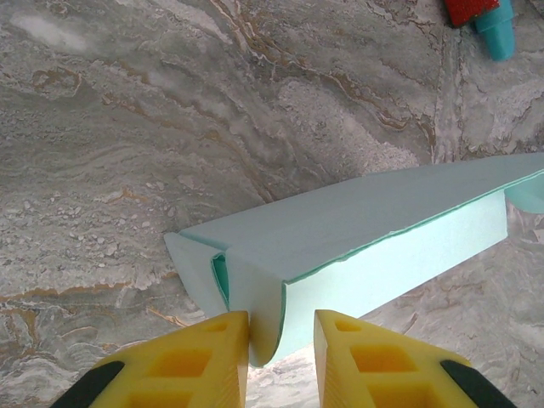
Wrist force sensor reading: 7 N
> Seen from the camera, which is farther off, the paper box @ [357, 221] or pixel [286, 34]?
pixel [286, 34]
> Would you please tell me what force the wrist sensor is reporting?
The wrist force sensor is reporting 7 N.
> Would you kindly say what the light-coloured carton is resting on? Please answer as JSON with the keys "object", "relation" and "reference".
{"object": "light-coloured carton", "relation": "on", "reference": "marbled surface"}
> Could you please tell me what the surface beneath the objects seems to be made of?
It seems to be made of grey stone or marble-patterned tile with brown veins.
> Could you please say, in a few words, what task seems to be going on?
Gripping or handling a box
